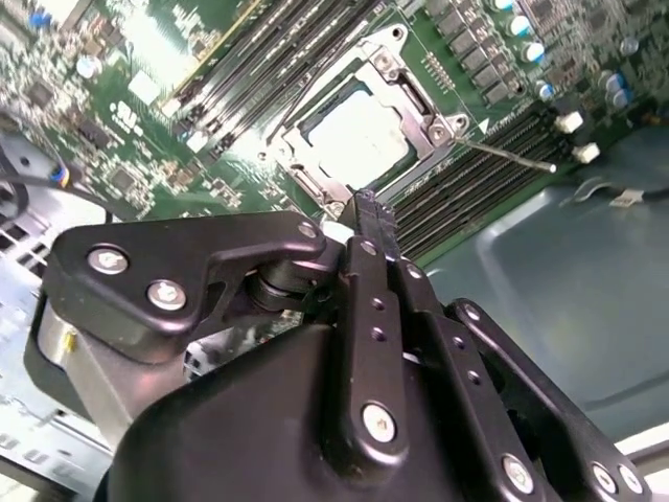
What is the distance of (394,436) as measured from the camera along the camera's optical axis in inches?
2.43

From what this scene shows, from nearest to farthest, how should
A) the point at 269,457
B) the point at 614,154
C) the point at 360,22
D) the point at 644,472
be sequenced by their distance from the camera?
the point at 269,457 → the point at 644,472 → the point at 360,22 → the point at 614,154

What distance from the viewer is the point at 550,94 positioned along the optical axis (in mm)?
203

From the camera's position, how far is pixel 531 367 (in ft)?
0.338

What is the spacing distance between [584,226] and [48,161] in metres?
0.300

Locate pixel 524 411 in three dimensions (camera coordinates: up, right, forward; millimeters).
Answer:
(-38, 44, 95)

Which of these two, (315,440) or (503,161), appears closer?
(315,440)

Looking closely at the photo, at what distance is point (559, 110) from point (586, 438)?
0.540ft

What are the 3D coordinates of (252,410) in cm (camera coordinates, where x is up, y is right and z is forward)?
(-2.5, -1.2, 6.3)

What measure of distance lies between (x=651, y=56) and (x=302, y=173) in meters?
0.183

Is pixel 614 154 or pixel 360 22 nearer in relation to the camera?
pixel 360 22

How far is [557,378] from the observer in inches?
6.30

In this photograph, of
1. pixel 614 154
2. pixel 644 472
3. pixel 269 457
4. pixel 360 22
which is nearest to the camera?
pixel 269 457

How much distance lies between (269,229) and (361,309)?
0.032m

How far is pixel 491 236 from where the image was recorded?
0.245 m

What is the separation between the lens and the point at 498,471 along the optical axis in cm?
6.3

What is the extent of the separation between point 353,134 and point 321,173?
0.092 feet

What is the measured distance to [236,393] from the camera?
0.212 feet

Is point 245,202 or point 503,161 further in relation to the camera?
point 245,202

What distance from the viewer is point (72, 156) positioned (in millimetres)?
237

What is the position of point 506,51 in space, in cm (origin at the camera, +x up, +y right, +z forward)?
(9.6, 8.5, 20.1)

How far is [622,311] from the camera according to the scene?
160 mm

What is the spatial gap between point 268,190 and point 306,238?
5.62 inches
